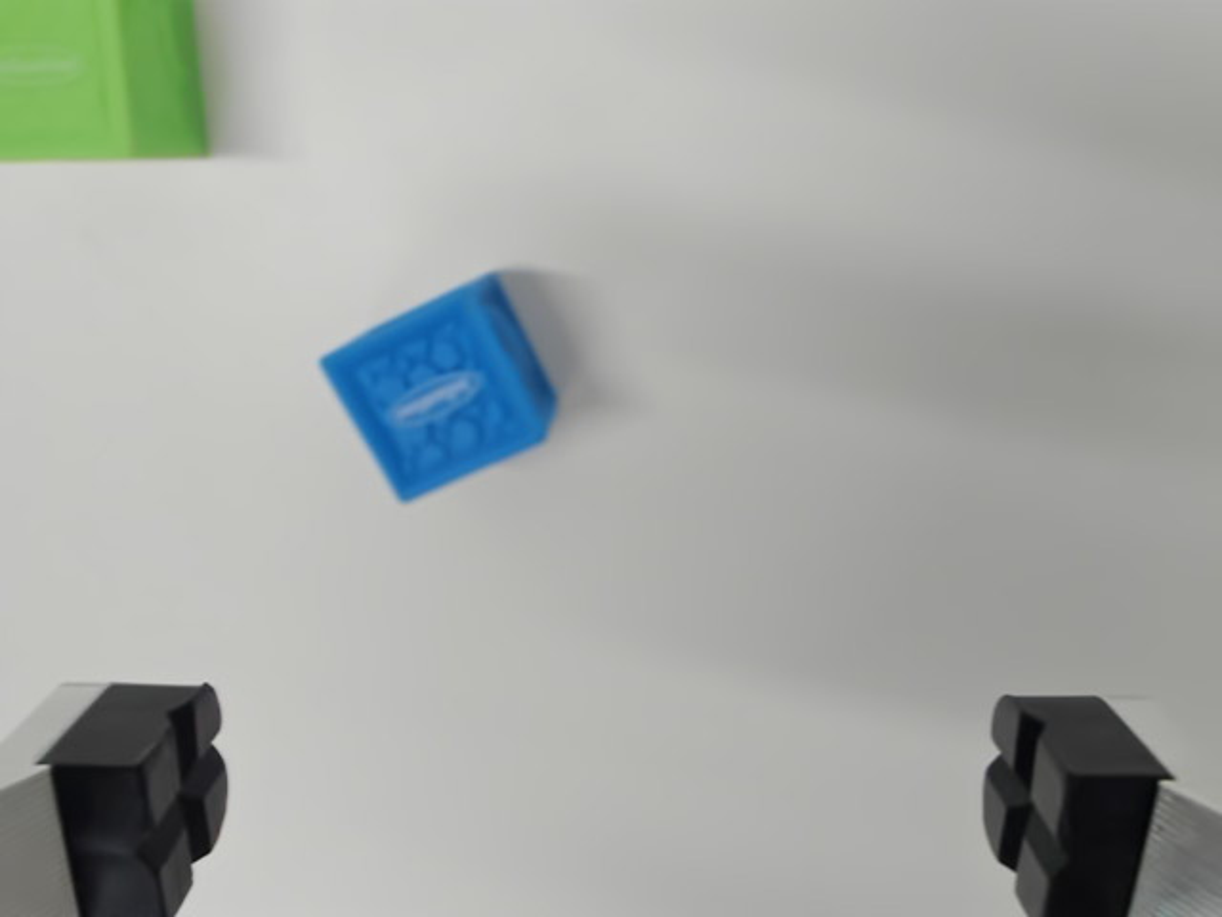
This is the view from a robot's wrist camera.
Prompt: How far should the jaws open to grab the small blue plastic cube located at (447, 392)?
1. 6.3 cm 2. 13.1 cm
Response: 1

